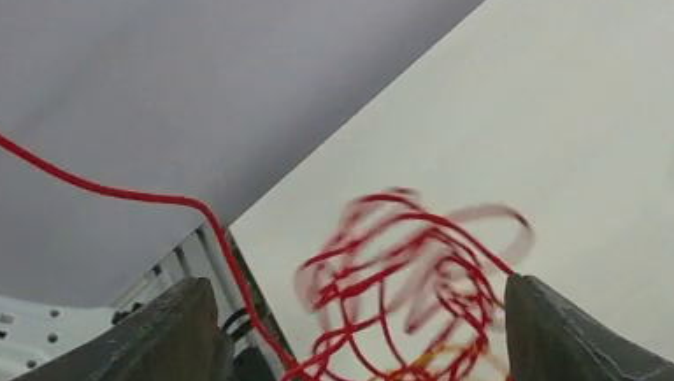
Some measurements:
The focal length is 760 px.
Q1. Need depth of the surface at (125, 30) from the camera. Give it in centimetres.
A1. 69.2

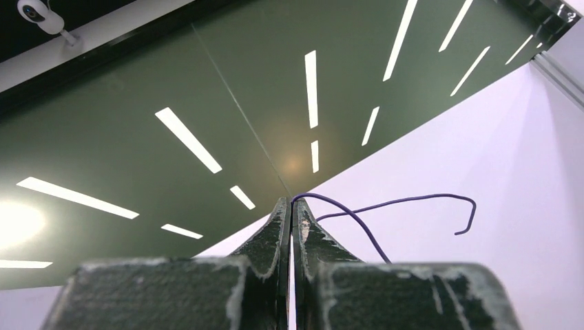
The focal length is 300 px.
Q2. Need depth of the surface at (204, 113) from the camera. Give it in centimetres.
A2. 137.0

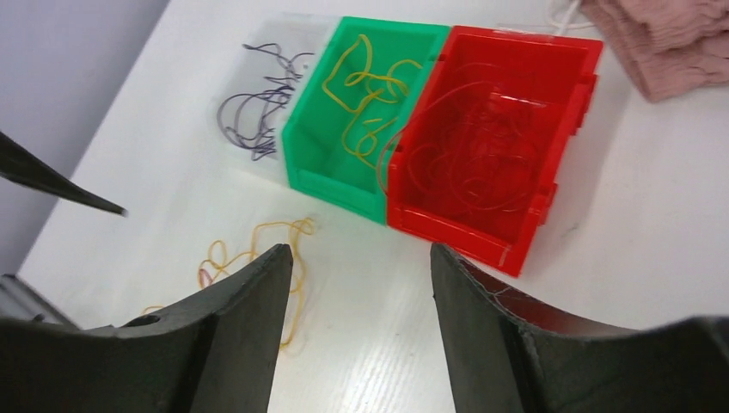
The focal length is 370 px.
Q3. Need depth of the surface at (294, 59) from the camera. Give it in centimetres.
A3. 47.0

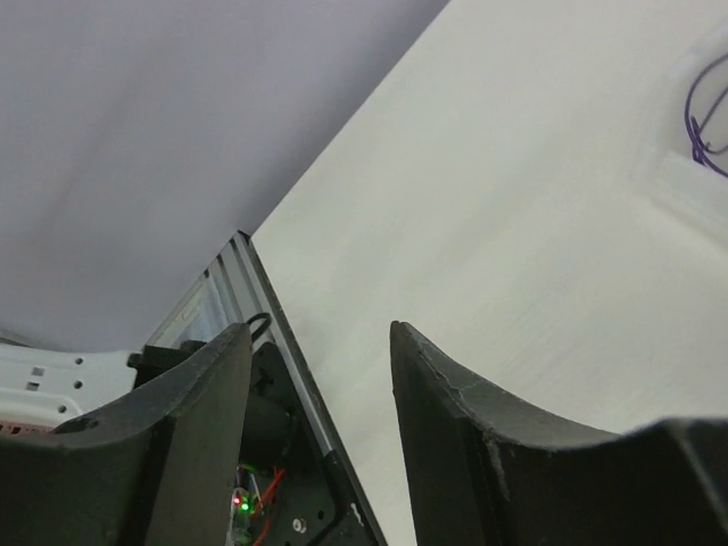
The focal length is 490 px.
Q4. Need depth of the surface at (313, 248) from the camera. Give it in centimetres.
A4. 53.2

